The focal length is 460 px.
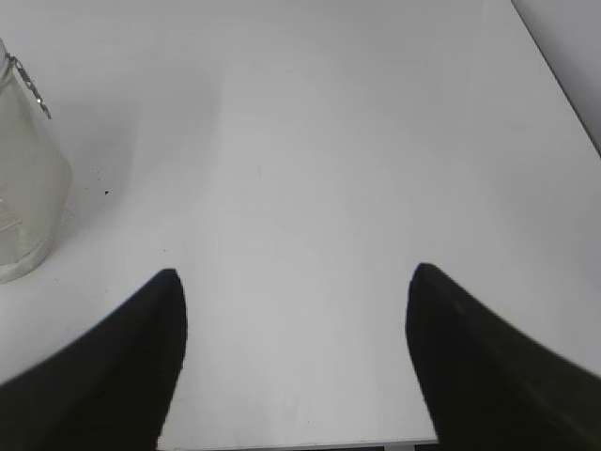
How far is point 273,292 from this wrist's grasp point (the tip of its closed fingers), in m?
0.232

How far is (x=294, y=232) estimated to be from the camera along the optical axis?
0.378 meters

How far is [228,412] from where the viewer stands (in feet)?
0.990

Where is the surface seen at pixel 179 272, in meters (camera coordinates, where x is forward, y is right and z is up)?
(0.361, -0.096, -0.050)

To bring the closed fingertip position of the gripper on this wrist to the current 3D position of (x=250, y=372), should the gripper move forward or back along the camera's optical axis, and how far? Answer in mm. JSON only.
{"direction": "forward", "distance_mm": 195}

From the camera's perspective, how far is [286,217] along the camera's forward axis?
38.6 centimetres

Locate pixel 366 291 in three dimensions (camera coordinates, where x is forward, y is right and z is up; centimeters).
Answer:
(34.6, 4.8, -6.3)

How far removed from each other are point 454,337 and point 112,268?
0.330 metres

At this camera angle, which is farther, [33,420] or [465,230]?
[465,230]

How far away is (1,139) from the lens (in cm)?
31.1

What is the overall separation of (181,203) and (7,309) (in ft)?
0.494

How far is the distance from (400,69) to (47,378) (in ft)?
1.533

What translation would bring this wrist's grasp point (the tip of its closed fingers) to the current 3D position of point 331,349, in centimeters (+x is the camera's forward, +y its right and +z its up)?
(20.1, 2.2, -7.3)

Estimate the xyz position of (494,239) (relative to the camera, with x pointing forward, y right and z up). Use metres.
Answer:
(0.367, 0.152, -0.024)

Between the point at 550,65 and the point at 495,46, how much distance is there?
0.079 meters

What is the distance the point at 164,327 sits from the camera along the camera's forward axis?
0.103m

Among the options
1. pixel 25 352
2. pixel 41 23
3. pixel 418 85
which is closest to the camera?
pixel 25 352

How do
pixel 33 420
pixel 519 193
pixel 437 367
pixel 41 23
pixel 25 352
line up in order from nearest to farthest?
pixel 33 420 → pixel 437 367 → pixel 25 352 → pixel 519 193 → pixel 41 23

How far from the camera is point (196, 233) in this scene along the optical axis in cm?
38.1

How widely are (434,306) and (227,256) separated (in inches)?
11.09

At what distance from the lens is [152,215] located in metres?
0.393

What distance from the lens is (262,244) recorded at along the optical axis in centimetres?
37.2

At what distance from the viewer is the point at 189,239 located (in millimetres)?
378

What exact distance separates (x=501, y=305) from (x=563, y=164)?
0.505 feet

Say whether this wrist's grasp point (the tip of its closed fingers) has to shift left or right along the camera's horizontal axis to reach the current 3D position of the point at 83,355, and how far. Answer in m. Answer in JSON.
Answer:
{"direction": "left", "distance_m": 0.037}

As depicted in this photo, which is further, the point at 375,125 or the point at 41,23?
the point at 41,23

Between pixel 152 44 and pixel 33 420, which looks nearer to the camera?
pixel 33 420
